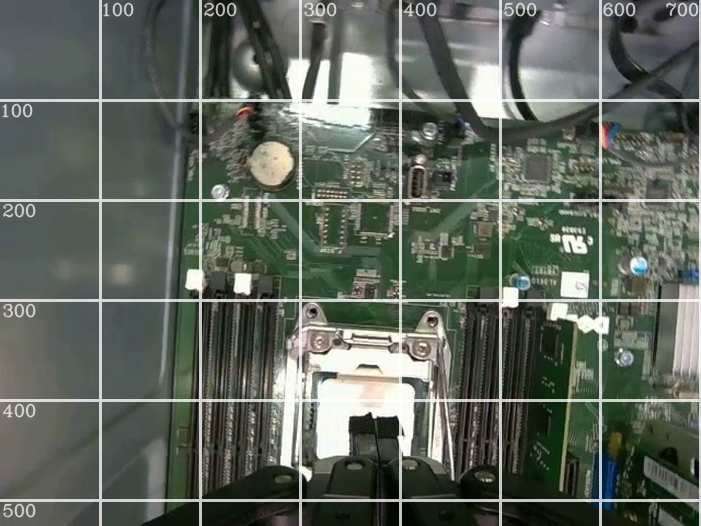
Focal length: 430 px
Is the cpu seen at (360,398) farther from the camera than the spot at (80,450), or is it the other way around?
cpu seen at (360,398)
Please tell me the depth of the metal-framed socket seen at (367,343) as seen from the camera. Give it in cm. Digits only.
20.0
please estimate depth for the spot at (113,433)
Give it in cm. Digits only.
15.8
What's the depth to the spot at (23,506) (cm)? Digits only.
11.4
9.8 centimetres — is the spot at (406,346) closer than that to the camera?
No.
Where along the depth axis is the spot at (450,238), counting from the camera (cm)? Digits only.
20.5
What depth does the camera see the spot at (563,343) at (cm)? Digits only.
17.9
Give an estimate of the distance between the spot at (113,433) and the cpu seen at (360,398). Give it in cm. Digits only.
10.0
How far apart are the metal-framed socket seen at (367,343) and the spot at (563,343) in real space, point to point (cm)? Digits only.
8.3
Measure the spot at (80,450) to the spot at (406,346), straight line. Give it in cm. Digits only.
13.1
